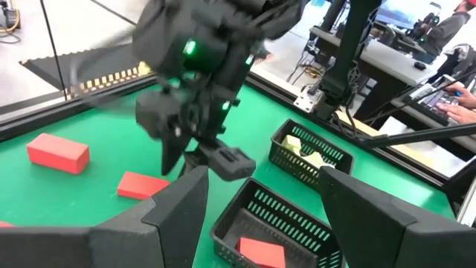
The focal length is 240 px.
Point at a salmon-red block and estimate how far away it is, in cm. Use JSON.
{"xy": [265, 253], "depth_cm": 31.6}
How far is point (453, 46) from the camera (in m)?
3.157
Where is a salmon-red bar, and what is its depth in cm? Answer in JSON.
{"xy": [56, 152], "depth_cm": 31.3}
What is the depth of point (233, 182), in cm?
41.7
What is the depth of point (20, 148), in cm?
33.5
